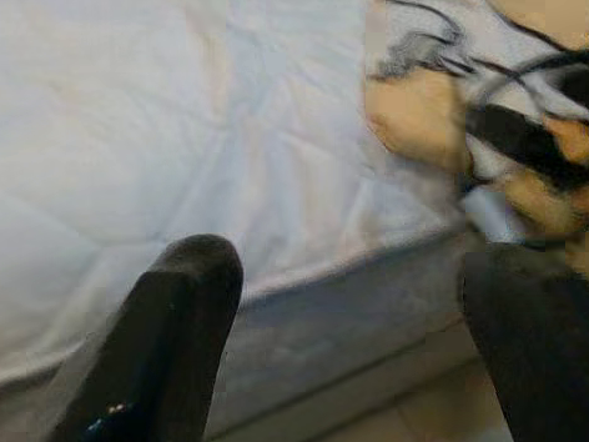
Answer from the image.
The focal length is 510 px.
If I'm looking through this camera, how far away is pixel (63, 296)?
The camera is 0.294 m from pixel (63, 296).

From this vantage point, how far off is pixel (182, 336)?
0.069 m, roughly.

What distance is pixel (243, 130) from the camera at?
Roughly 0.351 m.

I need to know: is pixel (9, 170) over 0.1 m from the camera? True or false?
true

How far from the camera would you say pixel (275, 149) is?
Roughly 0.352 m.

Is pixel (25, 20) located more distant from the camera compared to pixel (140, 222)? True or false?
true

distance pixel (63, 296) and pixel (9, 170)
It comes to 0.079 m.

